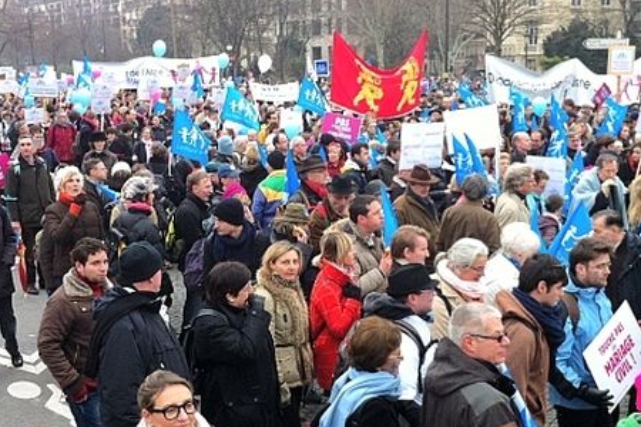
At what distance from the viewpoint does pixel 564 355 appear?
4.54 m

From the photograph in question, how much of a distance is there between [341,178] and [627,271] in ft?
7.98

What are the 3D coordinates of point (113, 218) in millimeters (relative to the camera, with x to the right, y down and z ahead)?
(-1835, 46, 7437)

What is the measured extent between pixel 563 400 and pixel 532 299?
74cm

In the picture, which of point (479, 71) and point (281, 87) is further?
point (479, 71)

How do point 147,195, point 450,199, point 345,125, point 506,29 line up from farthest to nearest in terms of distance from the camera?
point 506,29 > point 345,125 > point 450,199 > point 147,195

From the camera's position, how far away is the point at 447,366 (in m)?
3.35

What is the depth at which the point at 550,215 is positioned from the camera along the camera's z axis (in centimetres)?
774

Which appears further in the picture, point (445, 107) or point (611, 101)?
point (445, 107)

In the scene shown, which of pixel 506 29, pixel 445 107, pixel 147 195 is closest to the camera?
pixel 147 195

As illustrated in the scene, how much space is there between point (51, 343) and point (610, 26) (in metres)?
68.9

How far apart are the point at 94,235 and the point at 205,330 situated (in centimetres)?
343

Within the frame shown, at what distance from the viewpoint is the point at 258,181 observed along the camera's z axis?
33.3ft

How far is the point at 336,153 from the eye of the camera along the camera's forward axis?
405 inches

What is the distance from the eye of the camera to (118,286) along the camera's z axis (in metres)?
4.22

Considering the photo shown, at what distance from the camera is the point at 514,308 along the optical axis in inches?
165

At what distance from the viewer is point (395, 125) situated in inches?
624

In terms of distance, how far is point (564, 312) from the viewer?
4.49 m

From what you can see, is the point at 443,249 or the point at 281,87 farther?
the point at 281,87

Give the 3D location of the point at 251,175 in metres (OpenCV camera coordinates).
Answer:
(-0.84, -0.46, 10.19)

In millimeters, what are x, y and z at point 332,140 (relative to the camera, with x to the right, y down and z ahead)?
(157, -939, 10688)

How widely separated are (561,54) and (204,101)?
3382 centimetres

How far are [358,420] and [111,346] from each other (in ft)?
4.13
